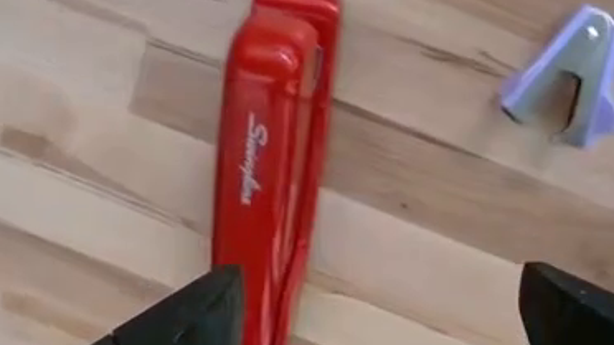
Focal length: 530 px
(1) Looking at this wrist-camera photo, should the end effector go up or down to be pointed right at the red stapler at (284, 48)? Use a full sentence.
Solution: In the gripper's camera frame, the direction toward the red stapler is up.
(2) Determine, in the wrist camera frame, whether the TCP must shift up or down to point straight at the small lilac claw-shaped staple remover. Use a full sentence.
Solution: In the camera picture, the jaws need to travel toward the small lilac claw-shaped staple remover by going up.
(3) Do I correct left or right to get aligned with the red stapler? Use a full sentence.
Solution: The lateral correction needed for the red stapler is to the left.
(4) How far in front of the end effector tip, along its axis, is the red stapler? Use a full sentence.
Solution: The red stapler lies ahead of the gripper tips, along the gripper axis, by 10.2 cm.
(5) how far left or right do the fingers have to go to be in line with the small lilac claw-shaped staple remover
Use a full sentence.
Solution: With respect to the gripper tips, the lateral displacement of the small lilac claw-shaped staple remover is 9.1 cm to the right.
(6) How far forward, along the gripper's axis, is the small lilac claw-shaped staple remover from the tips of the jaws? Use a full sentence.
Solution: The small lilac claw-shaped staple remover lies ahead of the gripper tips, along the gripper axis, by 13.5 cm.
